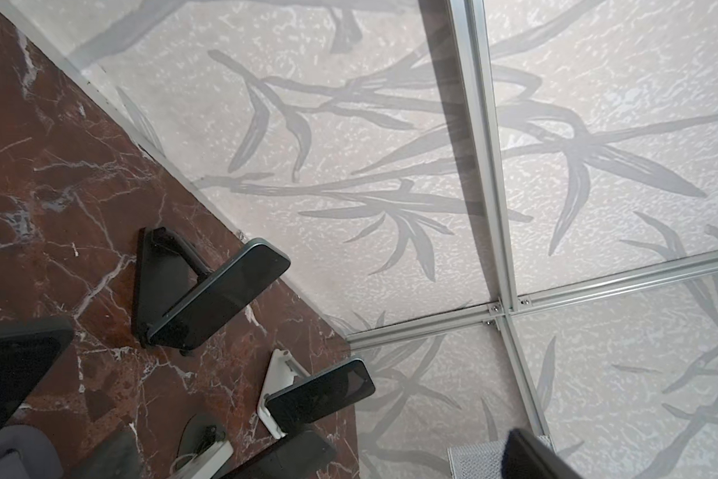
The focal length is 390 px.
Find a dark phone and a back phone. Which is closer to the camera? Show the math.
Dark phone: at (340, 386), depth ~ 54.1 cm
Back phone: at (301, 454), depth ~ 38.2 cm
Compare the depths: 38.2 < 54.1
Closer to the camera: back phone
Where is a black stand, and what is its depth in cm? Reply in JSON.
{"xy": [169, 257], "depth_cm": 45.2}
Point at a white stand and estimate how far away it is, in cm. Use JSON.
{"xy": [285, 359], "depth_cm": 62.3}
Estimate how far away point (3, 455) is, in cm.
26.3
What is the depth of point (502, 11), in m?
0.414
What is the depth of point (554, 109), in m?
0.512
